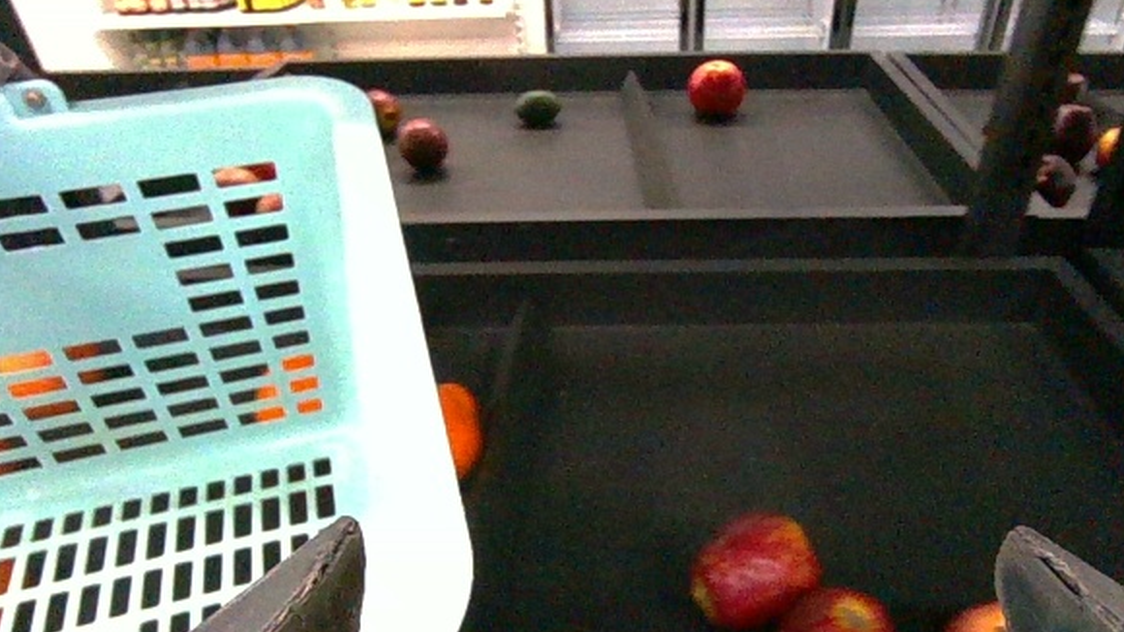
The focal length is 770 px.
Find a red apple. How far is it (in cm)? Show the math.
Pixel: (714, 88)
Opposite edges: (686, 91), (745, 91)
Size in pixels = 745 − 686 = 59 px
True size ≈ 8.4 cm
Distance from the camera = focal length × true size ÷ size in pixels = 770 × 8.4 ÷ 59 = 109.6 cm
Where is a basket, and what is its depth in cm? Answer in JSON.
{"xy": [192, 390], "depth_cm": 39.3}
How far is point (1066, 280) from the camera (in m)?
0.825
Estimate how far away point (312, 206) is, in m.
0.351
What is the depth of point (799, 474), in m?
0.679
